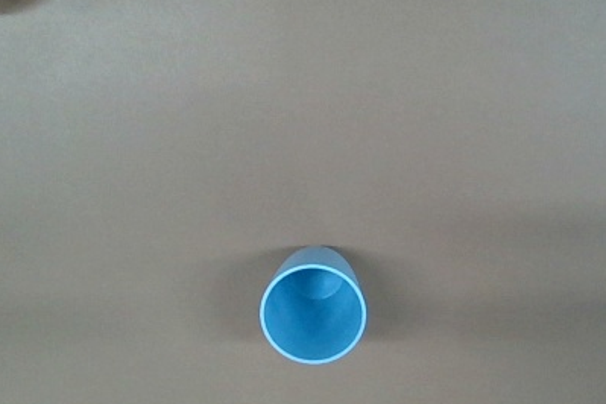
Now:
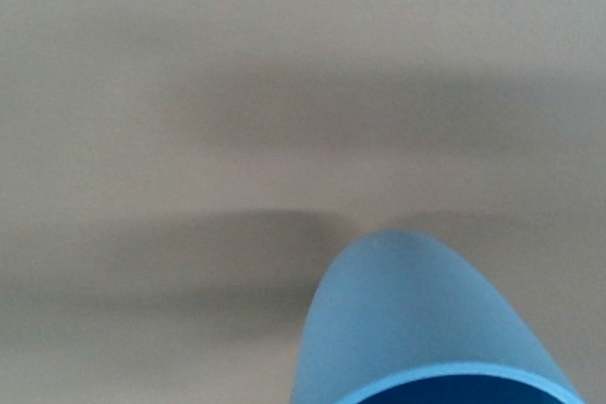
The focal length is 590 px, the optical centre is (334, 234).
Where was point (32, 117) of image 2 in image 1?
[162, 202]
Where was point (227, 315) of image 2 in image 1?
[248, 296]
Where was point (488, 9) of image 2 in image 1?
[356, 144]
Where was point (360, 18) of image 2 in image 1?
[298, 152]
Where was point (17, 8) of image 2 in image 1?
[158, 159]
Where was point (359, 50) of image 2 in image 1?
[299, 166]
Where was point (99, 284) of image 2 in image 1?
[188, 280]
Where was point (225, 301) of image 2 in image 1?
[247, 288]
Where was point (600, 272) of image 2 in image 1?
[448, 273]
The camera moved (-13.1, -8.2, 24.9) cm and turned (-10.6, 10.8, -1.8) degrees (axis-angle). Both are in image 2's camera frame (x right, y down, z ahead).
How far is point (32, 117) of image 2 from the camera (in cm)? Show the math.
Same point in image 1: (162, 202)
Lens distortion: small
Without the rotation = (162, 202) rotated by (10.6, -10.8, 1.8) degrees = (28, 75)
Parallax in y = 75 - 117 = -42 px
Pixels from centre = 75 - 234 = -159 px
Depth = (focal length * move down - pixels from centre * move ahead) / parallax = (590 * (-8.2) - (-159) * 24.9) / (-42) = (-4838 - (-3959.1)) / (-42) = -878.9 / (-42) = 20.9 cm
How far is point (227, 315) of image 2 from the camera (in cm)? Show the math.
Same point in image 1: (248, 296)
Lens distortion: small
Without the rotation = (248, 296) rotated by (10.6, -10.8, 1.8) degrees = (129, 182)
Parallax in y = 182 - 315 = -133 px
Pixels from centre = 182 - 234 = -52 px
Depth = (focal length * move down - pixels from centre * move ahead) / parallax = (590 * (-8.2) - (-52) * 24.9) / (-133) = (-4838 - (-1294.8)) / (-133) = -3543.2 / (-133) = 26.6 cm
